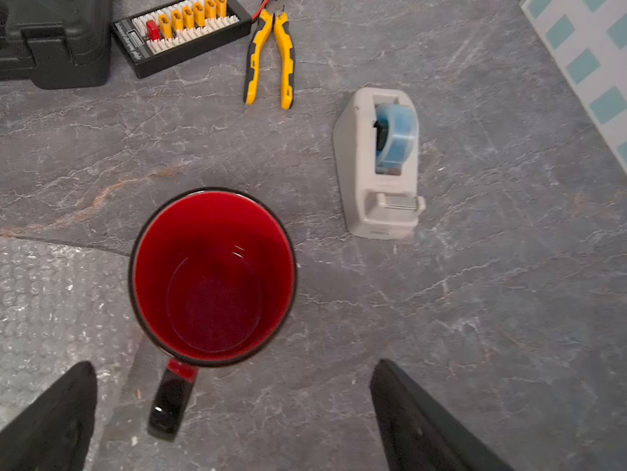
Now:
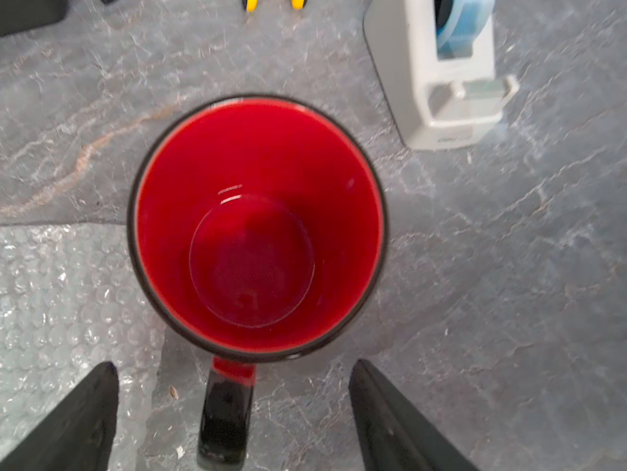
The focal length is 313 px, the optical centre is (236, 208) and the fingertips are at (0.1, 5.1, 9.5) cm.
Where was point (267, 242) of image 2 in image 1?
[228, 288]
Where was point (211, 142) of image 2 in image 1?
[197, 214]
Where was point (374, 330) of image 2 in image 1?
[299, 370]
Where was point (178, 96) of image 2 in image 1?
[182, 160]
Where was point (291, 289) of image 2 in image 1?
[239, 327]
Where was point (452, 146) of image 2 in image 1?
[382, 237]
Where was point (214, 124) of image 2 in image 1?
[200, 203]
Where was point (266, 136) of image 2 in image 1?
[233, 218]
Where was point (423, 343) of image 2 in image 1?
[334, 387]
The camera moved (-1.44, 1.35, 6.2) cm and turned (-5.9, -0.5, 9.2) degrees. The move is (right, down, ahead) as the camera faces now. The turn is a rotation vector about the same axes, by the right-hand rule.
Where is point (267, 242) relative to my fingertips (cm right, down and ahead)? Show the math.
Match in image 1: (228, 288)
Lens distortion: small
With the camera's turn undone = (228, 288) rotated by (5.9, 0.5, -9.2) degrees = (241, 255)
Shift in x = 241 - 267 = -26 px
Pixels from centre = 241 - 236 = 5 px
Depth = (focal length · move right - pixels from centre · move ahead) / shift = (313 · (-1.44) - 5 · 6.2) / (-26) = (-450.72 - 31) / (-26) = -481.72 / (-26) = 18.5 cm
Right of the camera = (x - centre x) · depth / focal length = (267 - 236) · 18.5 / 313 = 1.8 cm
Down from the camera = (y - centre y) · depth / focal length = (242 - 208) · 18.5 / 313 = 2.0 cm
Offset = (right, down, depth) - fingertips = (1.8, 2.0, 18.5) - (0.1, 5.1, 9.5) = (1.7, -3.1, 9.0) cm
Between the fingers? no
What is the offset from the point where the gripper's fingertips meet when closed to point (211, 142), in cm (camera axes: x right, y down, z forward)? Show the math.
Match in image 1: (197, 214)
Lens distortion: small, but non-square pixels can throw off triangulation
Depth by eye ≈ 13.2 cm
Right of the camera ≈ -1.0 cm
Down from the camera ≈ -2.6 cm
Offset = (right, down, depth) - fingertips = (-1.0, -2.6, 13.2) - (0.1, 5.1, 9.5) = (-1.1, -7.7, 3.7) cm
Between the fingers? no
